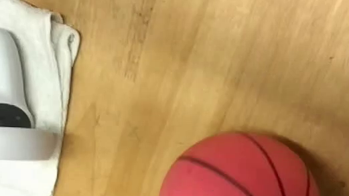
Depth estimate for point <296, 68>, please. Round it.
16 inches.
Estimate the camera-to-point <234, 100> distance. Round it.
16 inches.
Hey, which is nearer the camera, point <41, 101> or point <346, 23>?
Point <346, 23>.
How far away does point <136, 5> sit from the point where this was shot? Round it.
17 inches.
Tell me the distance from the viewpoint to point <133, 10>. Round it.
18 inches.
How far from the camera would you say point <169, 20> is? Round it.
17 inches.
